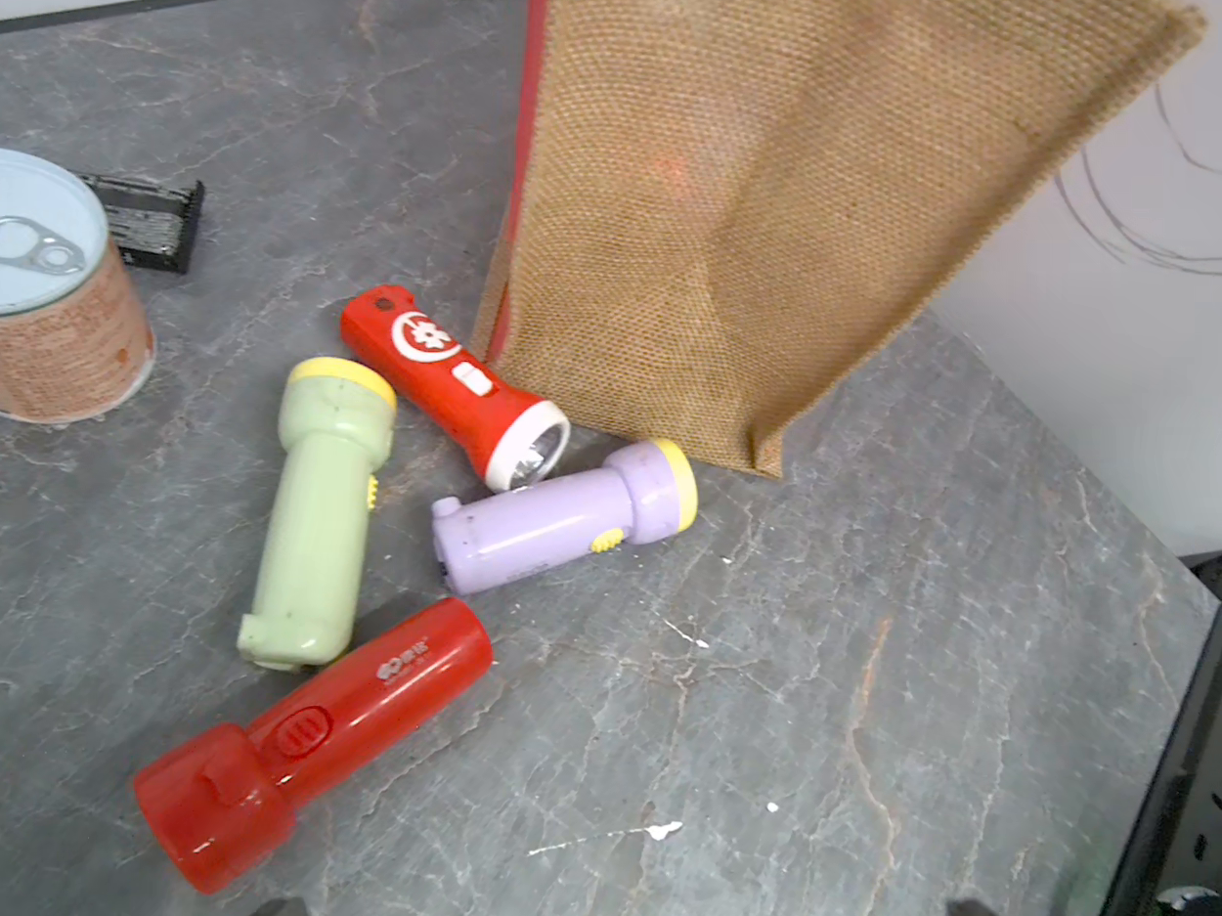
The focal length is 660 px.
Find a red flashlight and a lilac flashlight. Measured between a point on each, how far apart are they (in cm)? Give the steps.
Red flashlight: at (224, 795), depth: about 20.6 cm
Lilac flashlight: at (524, 530), depth: about 28.5 cm
Offset across the image: about 11.5 cm
Depth offset = 28.5 - 20.6 = 7.9 cm
Total distance = sqrt(offset across the image^2 + depth offset^2) = sqrt(11.5^2 + 7.9^2) = 14.0 cm
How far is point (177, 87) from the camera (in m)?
0.369
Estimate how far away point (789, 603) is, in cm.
35.3
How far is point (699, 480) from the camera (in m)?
0.369
